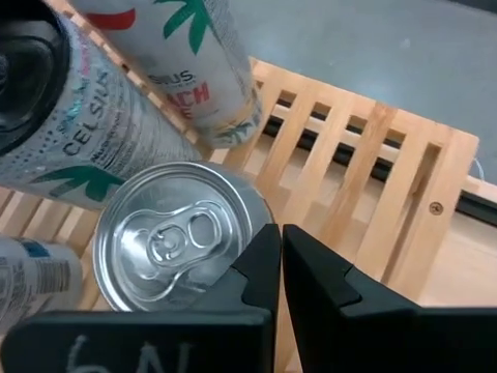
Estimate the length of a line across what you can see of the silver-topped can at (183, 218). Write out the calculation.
Actual size: about 5.5 cm
Edges: (107, 300), (228, 171)
Size in the image = sqrt((228 - 107)^2 + (300 - 171)^2) = 177 px
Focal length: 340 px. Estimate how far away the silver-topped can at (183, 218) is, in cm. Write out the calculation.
Depth = focal length * actual size / size in the image = 340 * 5.5 / 177 = 10.6 cm
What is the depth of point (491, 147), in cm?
117.6
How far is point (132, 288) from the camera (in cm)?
10.4
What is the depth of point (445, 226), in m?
0.209
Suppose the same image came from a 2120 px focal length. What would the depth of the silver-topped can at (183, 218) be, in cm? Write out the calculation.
Depth = focal length * actual size / size in the image = 2120 * 5.5 / 177 = 65.9 cm
